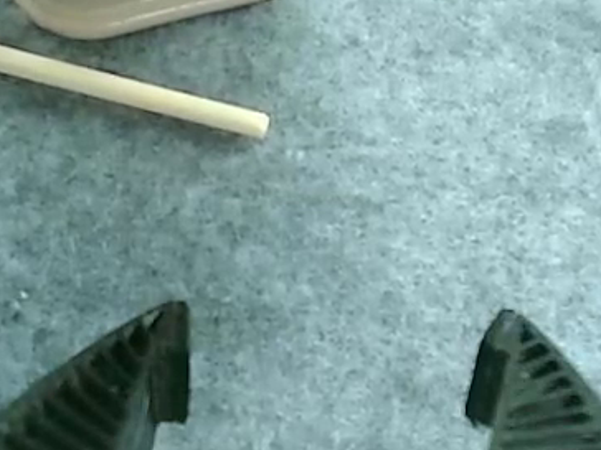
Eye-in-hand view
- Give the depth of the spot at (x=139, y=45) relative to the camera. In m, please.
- approximately 0.169 m
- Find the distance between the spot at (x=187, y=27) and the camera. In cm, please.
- approximately 17.2 cm
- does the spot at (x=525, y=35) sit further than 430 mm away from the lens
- no
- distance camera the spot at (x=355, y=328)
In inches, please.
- approximately 6.5 in
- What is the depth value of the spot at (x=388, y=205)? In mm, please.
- approximately 173 mm
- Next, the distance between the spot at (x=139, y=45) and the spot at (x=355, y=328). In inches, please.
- approximately 3.2 in
